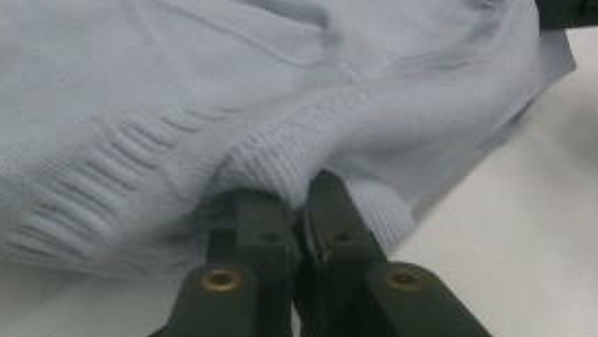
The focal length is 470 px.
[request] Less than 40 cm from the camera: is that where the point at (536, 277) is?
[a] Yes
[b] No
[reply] a
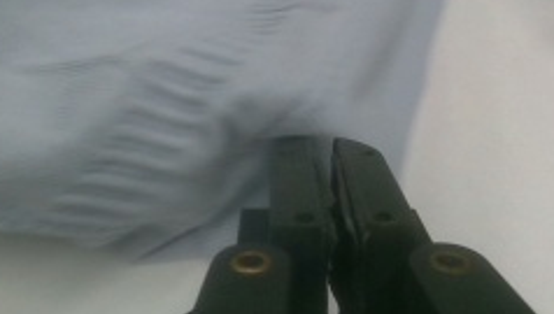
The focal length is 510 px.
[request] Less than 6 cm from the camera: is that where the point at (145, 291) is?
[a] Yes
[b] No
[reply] b
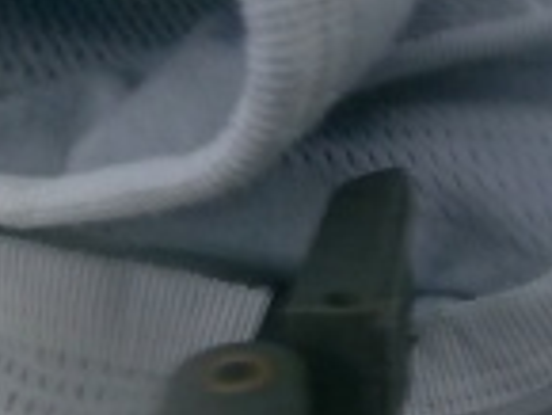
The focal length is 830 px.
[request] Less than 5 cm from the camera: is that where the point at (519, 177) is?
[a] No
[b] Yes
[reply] a
